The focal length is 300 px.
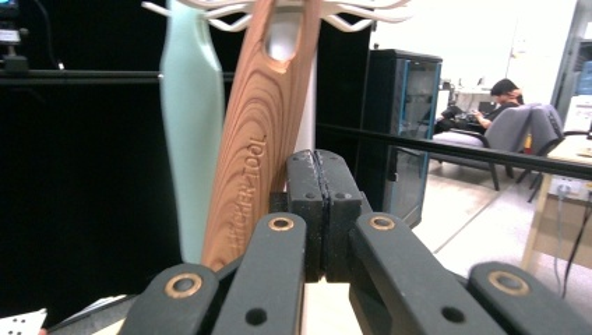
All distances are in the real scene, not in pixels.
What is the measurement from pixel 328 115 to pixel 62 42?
1032 millimetres

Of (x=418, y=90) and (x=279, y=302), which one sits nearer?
(x=279, y=302)

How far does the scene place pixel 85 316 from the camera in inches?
44.16

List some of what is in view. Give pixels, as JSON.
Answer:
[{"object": "teal handle", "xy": [191, 140]}]

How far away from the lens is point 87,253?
1.049 metres

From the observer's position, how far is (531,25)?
347.3cm

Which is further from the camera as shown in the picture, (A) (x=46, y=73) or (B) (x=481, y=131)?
(B) (x=481, y=131)

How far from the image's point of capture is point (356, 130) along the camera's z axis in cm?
130.0

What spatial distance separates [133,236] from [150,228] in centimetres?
6.4

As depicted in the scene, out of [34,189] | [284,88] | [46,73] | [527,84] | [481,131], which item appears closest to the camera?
[284,88]

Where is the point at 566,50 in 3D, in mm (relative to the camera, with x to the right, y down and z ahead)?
(2970, -1276, 3307)

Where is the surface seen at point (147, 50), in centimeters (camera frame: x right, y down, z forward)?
(-49.1, -38.7, 100.3)

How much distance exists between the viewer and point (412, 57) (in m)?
1.466

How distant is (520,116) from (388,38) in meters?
1.510

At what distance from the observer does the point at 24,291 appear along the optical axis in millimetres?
949

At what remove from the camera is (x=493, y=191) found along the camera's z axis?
2741 mm

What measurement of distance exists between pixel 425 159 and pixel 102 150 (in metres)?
1.747

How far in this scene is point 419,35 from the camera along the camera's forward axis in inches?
144.85
